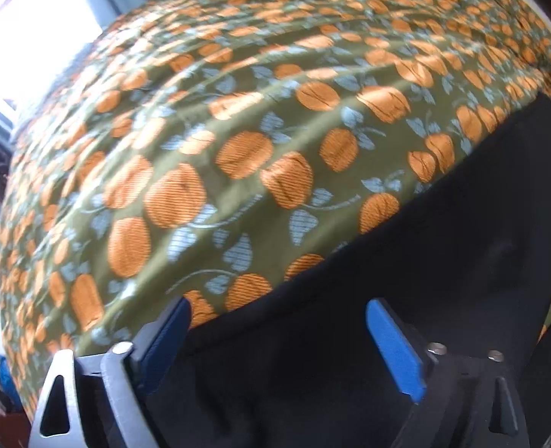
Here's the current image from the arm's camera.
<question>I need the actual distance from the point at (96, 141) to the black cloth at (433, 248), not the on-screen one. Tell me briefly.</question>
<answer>It's about 33.5 centimeters.</answer>
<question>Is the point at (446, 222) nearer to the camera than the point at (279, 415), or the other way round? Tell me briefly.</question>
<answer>The point at (279, 415) is nearer.</answer>
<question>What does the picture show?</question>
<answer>A robot gripper's two fingers are over a black cloth lying on a green fabric patterned with orange spots and grey-blue leaves.</answer>
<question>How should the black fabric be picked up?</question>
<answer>Pinch a fold or edge of it between the fingers and lift gently, without catching the patterned fabric underneath.</answer>
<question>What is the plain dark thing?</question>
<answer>It is a piece of black cloth, possibly a garment.</answer>
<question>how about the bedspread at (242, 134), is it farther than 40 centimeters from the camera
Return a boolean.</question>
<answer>False</answer>
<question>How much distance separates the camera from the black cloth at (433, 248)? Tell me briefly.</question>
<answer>The black cloth at (433, 248) sits about 13.0 centimeters away.</answer>
